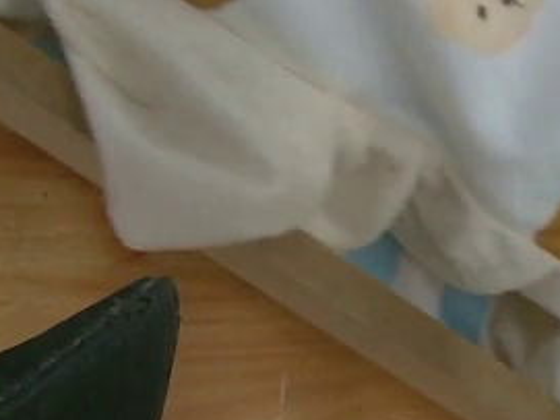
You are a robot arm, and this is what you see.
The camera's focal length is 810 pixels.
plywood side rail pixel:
(296, 280)
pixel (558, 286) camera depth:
22.4 centimetres
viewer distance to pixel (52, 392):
10.0 centimetres
